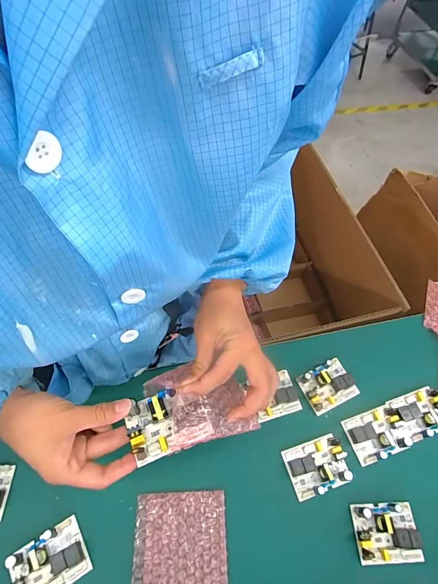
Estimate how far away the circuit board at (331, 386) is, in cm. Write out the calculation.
Edge pixels: (305, 398), (349, 373)
Physical size: about 7.7 cm
Size in the image = sqrt((349 - 305)^2 + (398 - 373)^2) = 51 px
Focal length: about 340 px
Depth = focal length * physical size / size in the image = 340 * 7.7 / 51 = 51.3 cm
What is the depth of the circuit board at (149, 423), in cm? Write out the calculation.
Edge pixels: (149, 396), (146, 464)
Physical size: about 6.9 cm
Size in the image = sqrt((149 - 146)^2 + (464 - 396)^2) = 68 px
Depth = focal length * physical size / size in the image = 340 * 6.9 / 68 = 34.5 cm
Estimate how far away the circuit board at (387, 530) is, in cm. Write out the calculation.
Edge pixels: (354, 534), (419, 534)
Physical size: about 8.2 cm
Size in the image = 419 - 354 = 65 px
Depth = focal length * physical size / size in the image = 340 * 8.2 / 65 = 42.9 cm
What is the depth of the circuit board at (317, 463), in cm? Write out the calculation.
Edge pixels: (288, 476), (347, 453)
Physical size: about 8.6 cm
Size in the image = sqrt((347 - 288)^2 + (476 - 453)^2) = 63 px
Depth = focal length * physical size / size in the image = 340 * 8.6 / 63 = 46.4 cm
